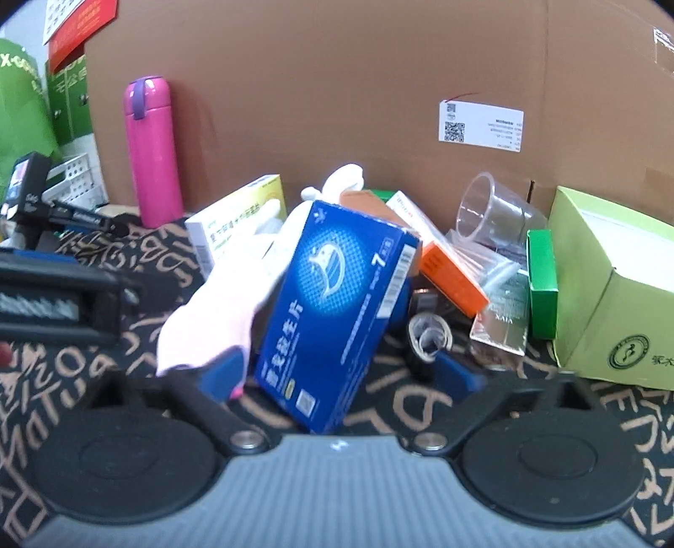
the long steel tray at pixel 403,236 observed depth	no long steel tray in view
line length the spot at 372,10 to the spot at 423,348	28.8cm
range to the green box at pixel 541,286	17.4cm
